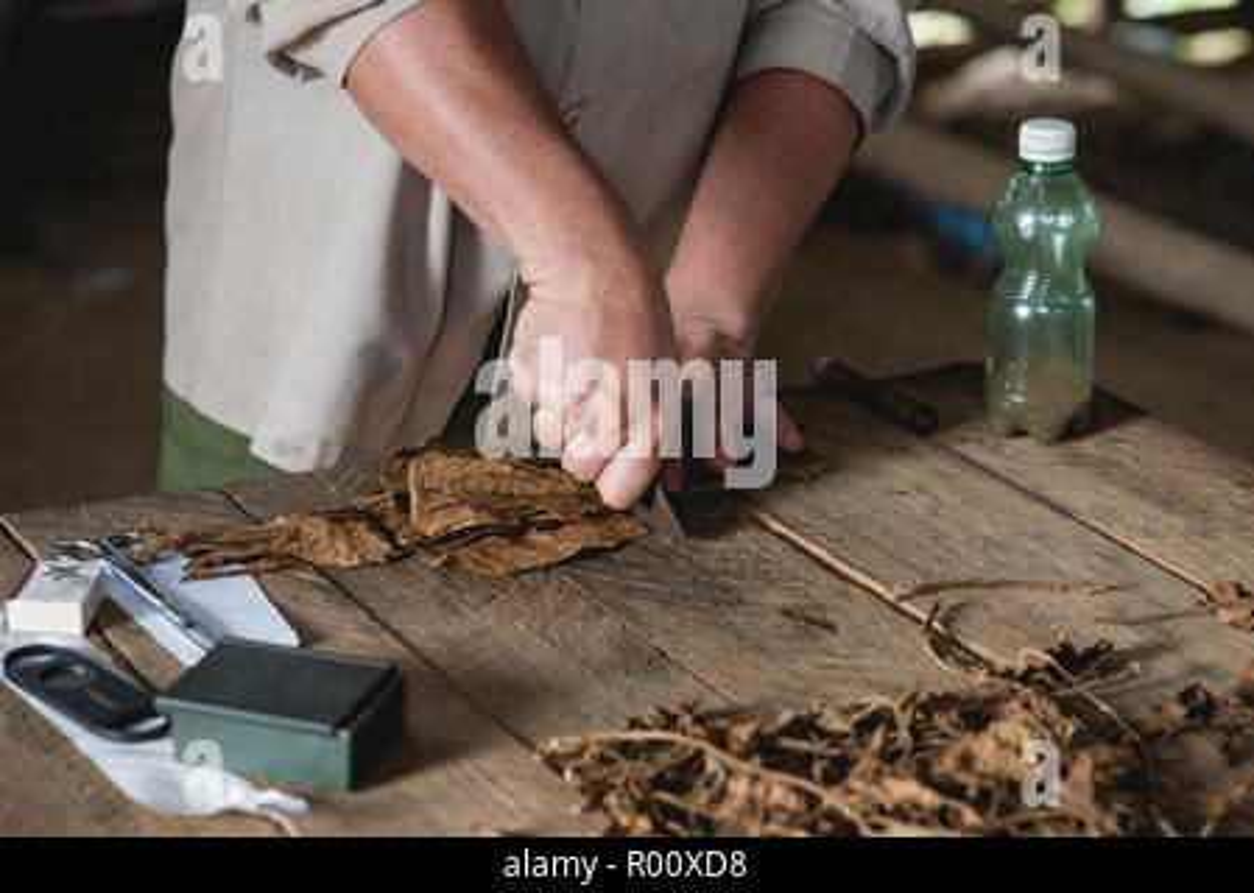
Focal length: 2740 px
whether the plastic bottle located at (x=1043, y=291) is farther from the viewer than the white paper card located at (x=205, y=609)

Yes

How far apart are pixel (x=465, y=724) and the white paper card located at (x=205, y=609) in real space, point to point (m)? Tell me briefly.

The distance from pixel (x=465, y=724) to the white paper card located at (x=205, y=609) is 0.19 m.

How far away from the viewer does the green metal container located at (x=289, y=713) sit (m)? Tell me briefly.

The green metal container located at (x=289, y=713) has a depth from the camera of 1.40 m.

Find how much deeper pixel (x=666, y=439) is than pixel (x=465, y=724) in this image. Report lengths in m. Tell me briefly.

Measured from the camera, pixel (x=666, y=439) sits behind pixel (x=465, y=724) by 0.22 m.

